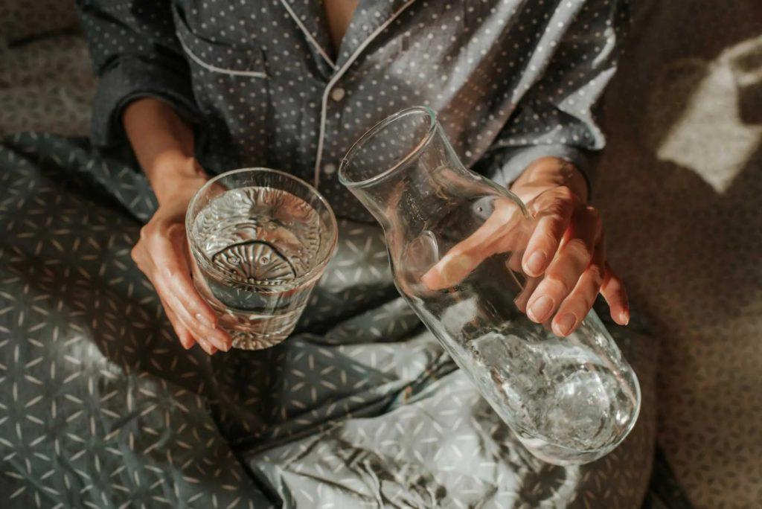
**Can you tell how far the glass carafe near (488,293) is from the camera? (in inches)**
24.4 in

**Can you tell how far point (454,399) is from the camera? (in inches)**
28.7 in

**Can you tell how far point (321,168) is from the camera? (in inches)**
31.2 in

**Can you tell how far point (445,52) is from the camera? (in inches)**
28.9 in

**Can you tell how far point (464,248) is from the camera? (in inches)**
23.8 in

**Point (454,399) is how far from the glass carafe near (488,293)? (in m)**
0.131 m

